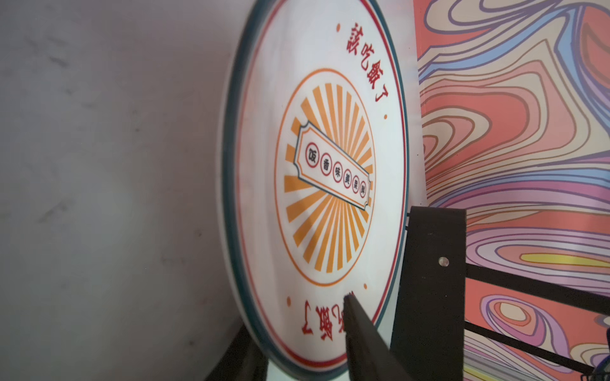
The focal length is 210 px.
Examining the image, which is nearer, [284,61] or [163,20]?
[163,20]

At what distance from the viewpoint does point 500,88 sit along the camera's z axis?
34.8 centimetres

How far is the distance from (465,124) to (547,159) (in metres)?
0.140

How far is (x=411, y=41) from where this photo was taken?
1.029 ft

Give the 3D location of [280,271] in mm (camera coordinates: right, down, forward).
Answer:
(-11, 32, 86)

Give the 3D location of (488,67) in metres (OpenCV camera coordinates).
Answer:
(0.291, -0.179, 0.342)

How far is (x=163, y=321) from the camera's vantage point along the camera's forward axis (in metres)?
0.064

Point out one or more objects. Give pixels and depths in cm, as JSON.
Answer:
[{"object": "orange sunburst", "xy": [328, 219], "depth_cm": 11.8}]

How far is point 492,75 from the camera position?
0.344m

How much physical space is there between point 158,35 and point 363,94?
117 mm

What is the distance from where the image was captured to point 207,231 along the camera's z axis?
2.94 inches

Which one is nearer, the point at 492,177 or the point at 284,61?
the point at 284,61

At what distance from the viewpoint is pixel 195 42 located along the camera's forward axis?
0.224ft

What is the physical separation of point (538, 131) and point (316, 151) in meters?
0.458

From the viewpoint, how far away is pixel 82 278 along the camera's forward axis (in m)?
0.050

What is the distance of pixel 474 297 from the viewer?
1.949 feet

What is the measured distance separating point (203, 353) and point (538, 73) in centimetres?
50.4

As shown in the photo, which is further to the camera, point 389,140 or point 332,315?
point 389,140
